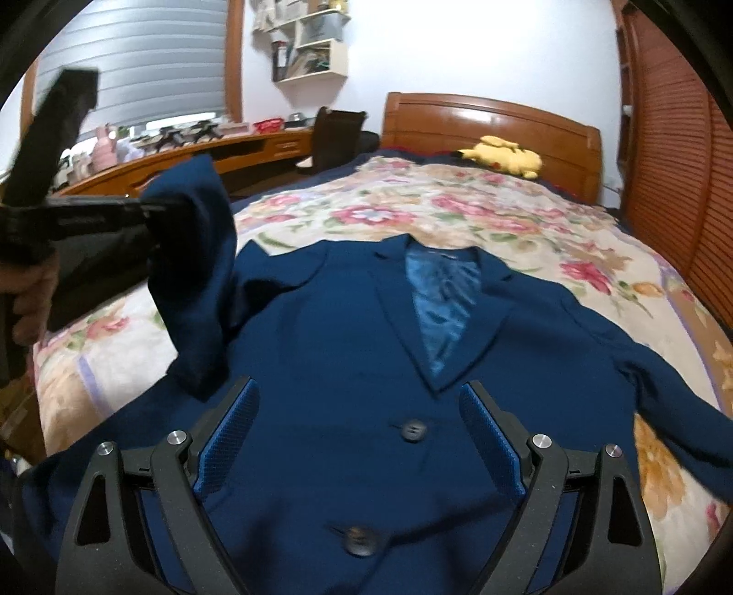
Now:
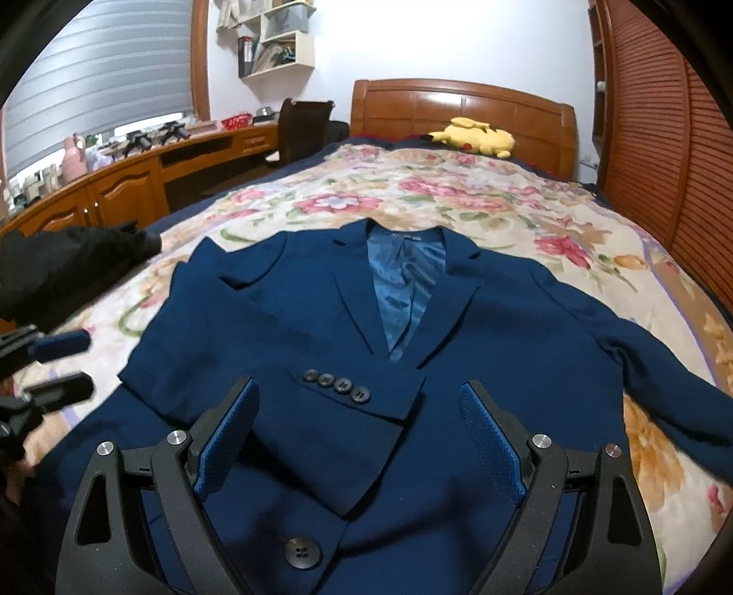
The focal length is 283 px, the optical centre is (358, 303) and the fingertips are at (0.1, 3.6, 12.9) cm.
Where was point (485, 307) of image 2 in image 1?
[517, 327]
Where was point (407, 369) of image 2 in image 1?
[446, 379]
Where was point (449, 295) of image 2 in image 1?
[485, 314]
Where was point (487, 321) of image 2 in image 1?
[519, 340]
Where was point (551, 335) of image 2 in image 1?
[575, 356]
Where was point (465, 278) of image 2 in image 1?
[499, 298]
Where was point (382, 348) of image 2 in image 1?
[423, 358]
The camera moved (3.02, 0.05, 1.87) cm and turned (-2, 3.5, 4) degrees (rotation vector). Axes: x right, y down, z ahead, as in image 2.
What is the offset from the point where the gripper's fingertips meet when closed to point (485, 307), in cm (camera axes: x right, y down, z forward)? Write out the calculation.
In image 1: (517, 327)
Lens distortion: too large to triangulate
Depth by eye: about 26.8 cm
Right of the camera: about 13.0 cm
Down from the camera: about 0.4 cm
Offset = (right, down, depth) - fingertips = (13.0, 0.4, 26.8) - (0.1, 3.6, 12.9) = (12.9, -3.2, 13.9) cm
Between the fingers? no
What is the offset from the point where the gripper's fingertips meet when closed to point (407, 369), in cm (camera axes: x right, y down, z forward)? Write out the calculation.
In image 1: (446, 379)
Lens distortion: too large to triangulate
Depth by eye: about 20.3 cm
Right of the camera: about 3.6 cm
Down from the camera: about 4.9 cm
Offset = (right, down, depth) - fingertips = (3.6, 4.9, 20.3) - (0.1, 3.6, 12.9) = (3.5, 1.3, 7.4) cm
Between the fingers? no
